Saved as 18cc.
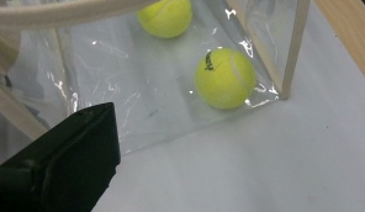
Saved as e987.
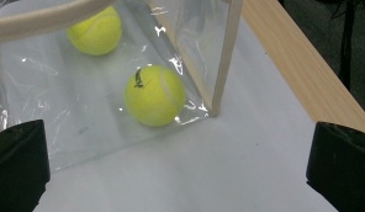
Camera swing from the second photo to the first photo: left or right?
Left

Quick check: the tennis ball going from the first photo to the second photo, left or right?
Left

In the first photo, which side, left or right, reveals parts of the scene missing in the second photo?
Left

